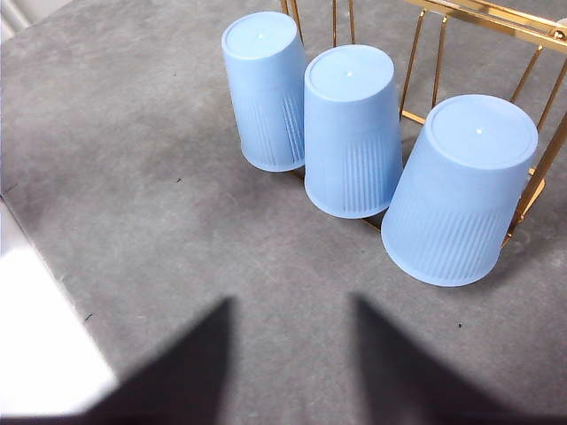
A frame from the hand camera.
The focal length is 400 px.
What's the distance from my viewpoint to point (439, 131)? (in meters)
0.18
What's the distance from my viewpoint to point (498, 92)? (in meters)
0.41
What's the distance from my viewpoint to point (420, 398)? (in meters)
0.07
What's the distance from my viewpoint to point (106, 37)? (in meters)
0.61
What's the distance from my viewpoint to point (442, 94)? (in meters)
0.42
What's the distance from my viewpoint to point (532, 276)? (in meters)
0.31
